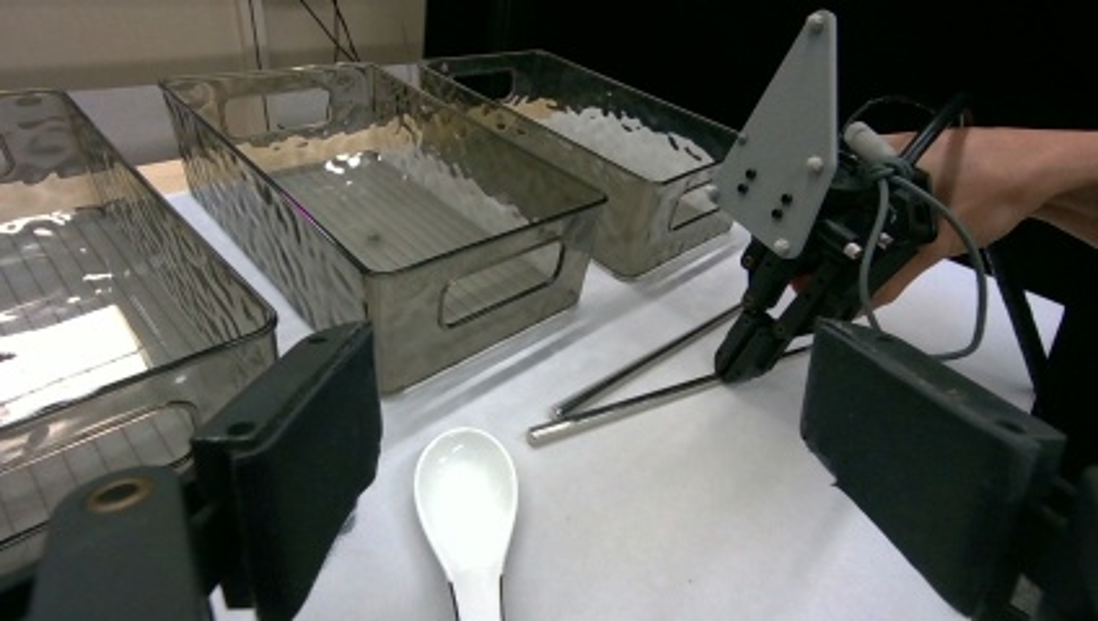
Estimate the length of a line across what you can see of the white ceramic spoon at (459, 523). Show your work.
True span ~ 3.7 cm
Endpoints: (420, 523), (514, 523)
Apparent span = 514 - 420 = 94 px
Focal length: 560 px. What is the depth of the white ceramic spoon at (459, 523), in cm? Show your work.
Depth = focal length * true span / apparent span = 560 * 3.7 / 94 = 22.0 cm
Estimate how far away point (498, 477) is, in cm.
24.3
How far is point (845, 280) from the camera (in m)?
0.27
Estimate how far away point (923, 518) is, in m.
0.07
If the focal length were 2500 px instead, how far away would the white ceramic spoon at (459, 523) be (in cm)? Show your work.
Depth = focal length * true span / apparent span = 2500 * 3.7 / 94 = 98.4 cm
